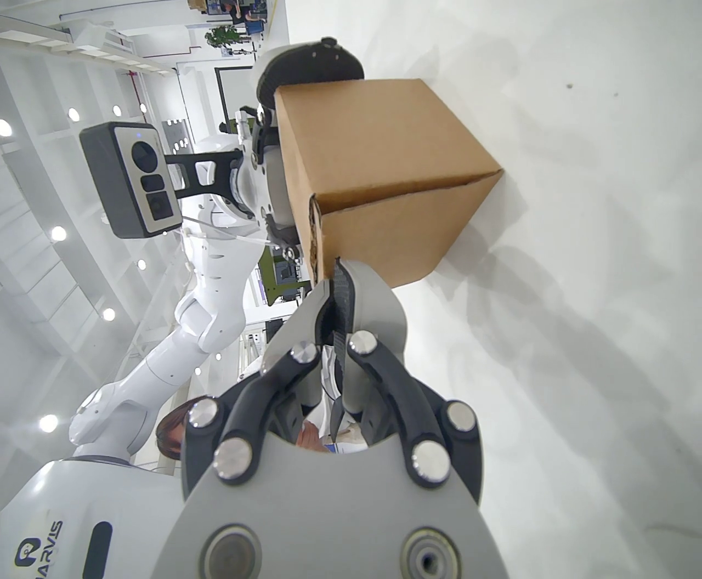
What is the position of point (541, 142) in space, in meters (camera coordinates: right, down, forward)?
(0.065, -0.045, 0.083)

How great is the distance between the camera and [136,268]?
196.86 inches

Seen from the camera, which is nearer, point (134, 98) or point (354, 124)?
point (354, 124)

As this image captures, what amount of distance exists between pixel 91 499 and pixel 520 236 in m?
0.553

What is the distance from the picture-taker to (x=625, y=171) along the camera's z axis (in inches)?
2.44

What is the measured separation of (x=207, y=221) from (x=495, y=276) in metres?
0.308

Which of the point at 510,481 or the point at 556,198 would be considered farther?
the point at 510,481

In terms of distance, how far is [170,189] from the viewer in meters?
0.175

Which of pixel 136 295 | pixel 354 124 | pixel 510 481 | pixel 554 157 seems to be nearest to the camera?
pixel 554 157

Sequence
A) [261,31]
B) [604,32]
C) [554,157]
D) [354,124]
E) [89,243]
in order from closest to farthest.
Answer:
[604,32] < [554,157] < [354,124] < [261,31] < [89,243]

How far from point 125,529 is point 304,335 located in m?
0.459

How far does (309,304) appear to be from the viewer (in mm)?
107

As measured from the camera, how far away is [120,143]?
139mm

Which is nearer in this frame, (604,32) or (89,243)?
(604,32)

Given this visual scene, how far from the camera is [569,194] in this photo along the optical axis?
7.8cm

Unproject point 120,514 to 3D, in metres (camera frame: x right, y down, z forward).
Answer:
(-0.303, 0.318, 0.303)

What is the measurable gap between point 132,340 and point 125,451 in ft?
18.594

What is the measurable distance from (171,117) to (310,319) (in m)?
7.147

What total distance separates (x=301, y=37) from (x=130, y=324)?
6.063 meters

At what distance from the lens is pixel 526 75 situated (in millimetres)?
82

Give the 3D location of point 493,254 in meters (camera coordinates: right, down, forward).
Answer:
(0.066, -0.010, 0.116)

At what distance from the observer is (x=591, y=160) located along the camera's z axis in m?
0.070

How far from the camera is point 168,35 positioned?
416.9 cm
